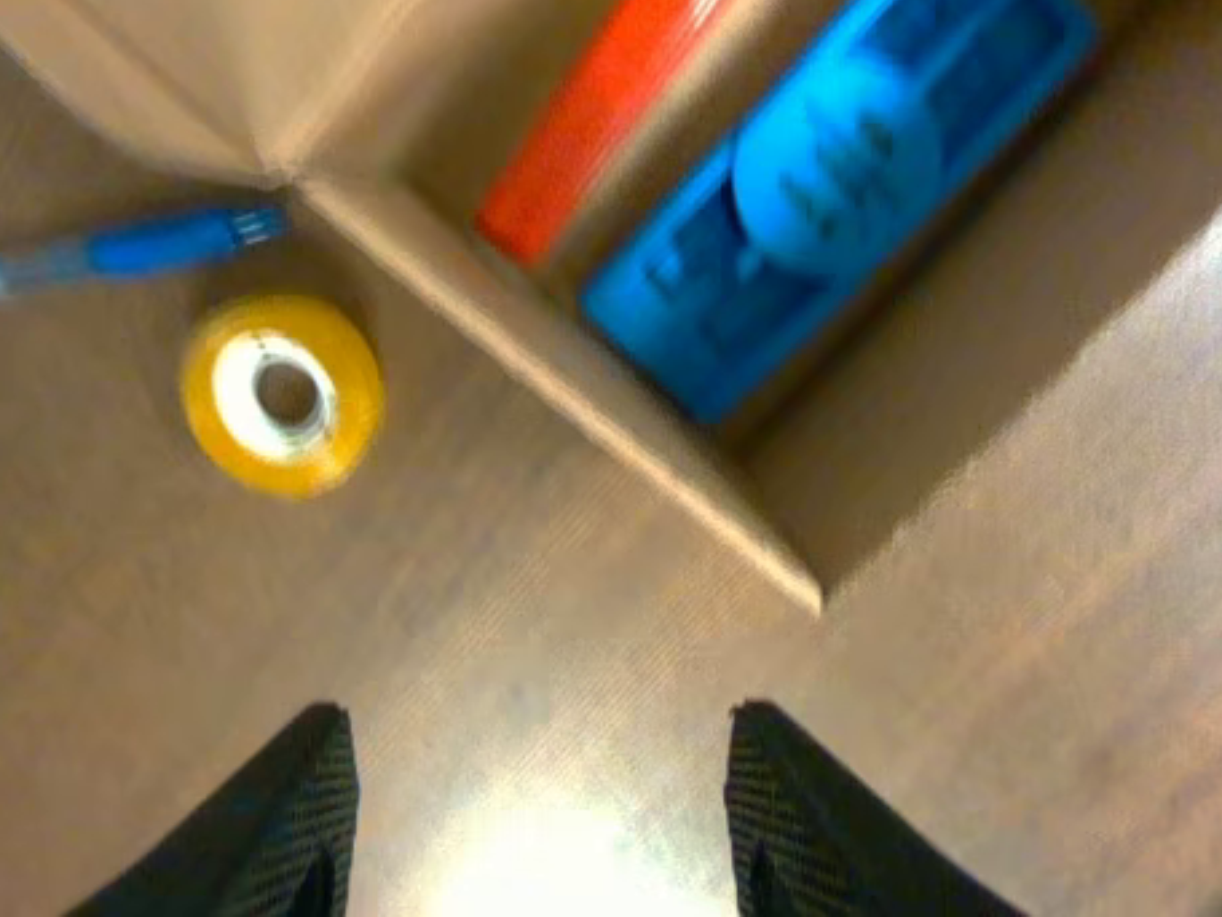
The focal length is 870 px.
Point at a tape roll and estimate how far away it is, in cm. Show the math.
Location: (277, 371)
Endpoints: (209, 319), (354, 465)
Apparent size = √((354 - 209)² + (465 - 319)²) = 206 px
Real size ≈ 5.9 cm
Distance = focal length × real size / apparent size = 870 × 5.9 / 206 = 24.9 cm
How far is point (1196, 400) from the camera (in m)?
0.270
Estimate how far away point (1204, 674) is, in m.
0.295
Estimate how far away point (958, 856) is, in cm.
31.6
